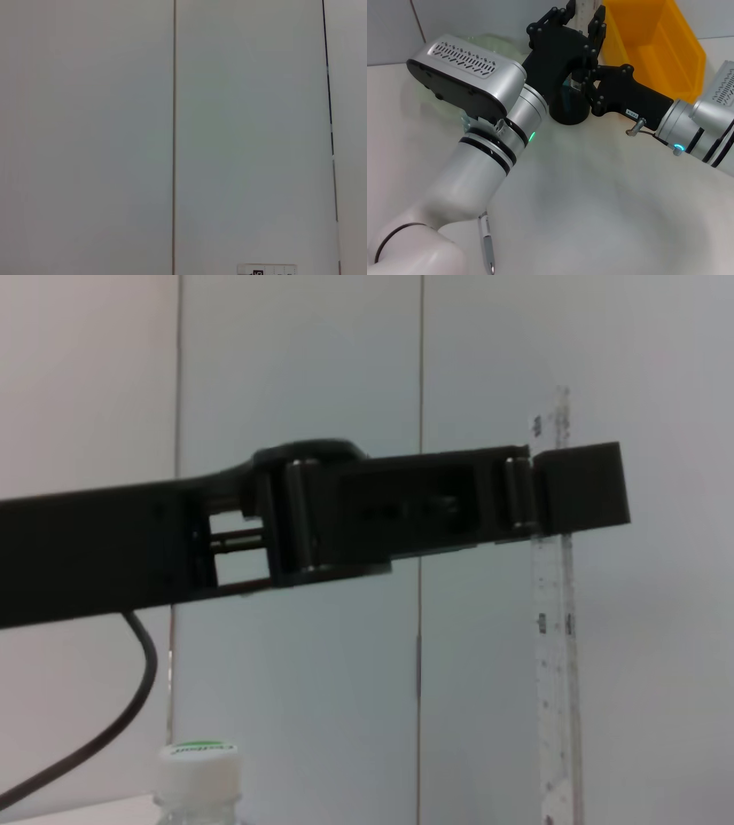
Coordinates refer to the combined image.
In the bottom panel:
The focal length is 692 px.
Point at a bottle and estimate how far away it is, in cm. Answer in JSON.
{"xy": [197, 779], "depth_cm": 25.8}
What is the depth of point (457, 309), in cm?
51.6
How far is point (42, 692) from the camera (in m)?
0.742
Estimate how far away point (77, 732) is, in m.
0.765
